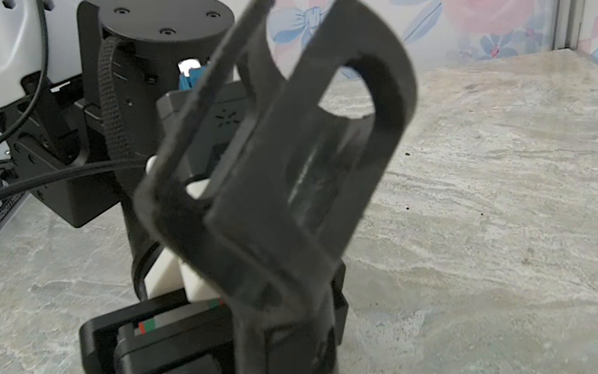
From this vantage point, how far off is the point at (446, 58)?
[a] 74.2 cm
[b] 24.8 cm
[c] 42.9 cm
[a] 74.2 cm
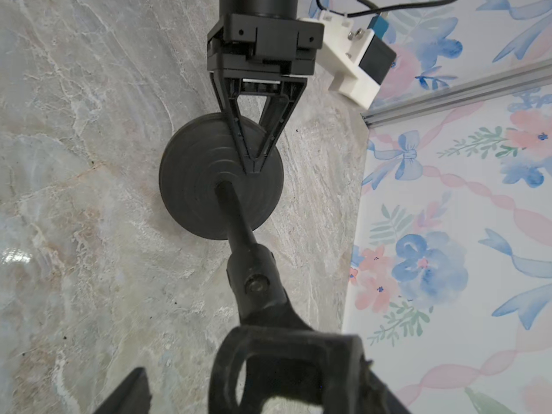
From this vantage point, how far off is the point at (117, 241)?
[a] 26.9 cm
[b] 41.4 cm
[a] 26.9 cm
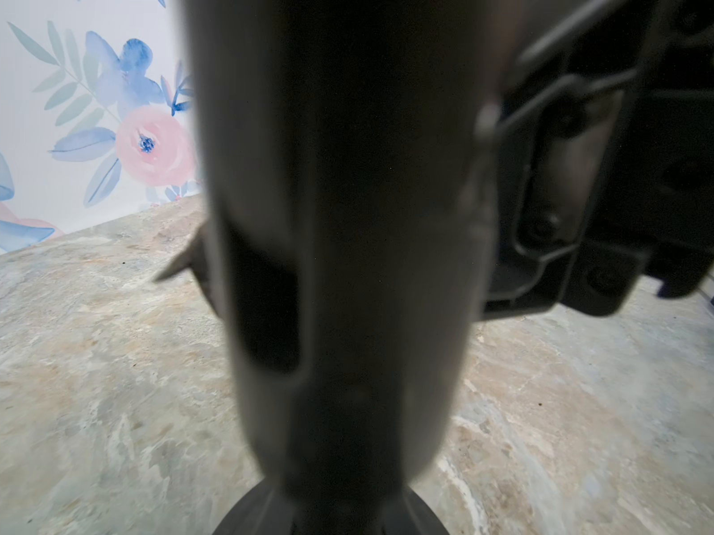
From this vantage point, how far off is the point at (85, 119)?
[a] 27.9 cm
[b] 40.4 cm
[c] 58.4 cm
[b] 40.4 cm
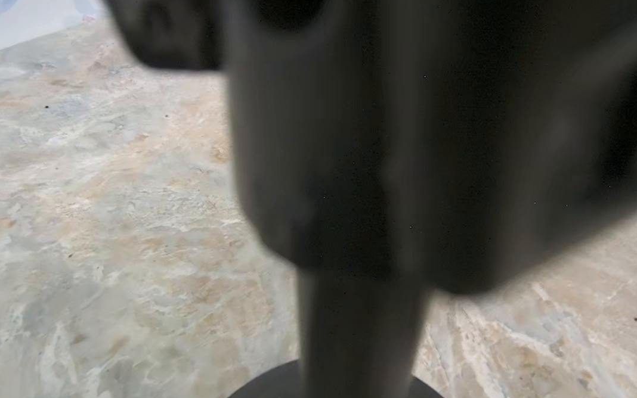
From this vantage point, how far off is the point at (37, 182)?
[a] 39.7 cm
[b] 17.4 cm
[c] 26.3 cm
[c] 26.3 cm
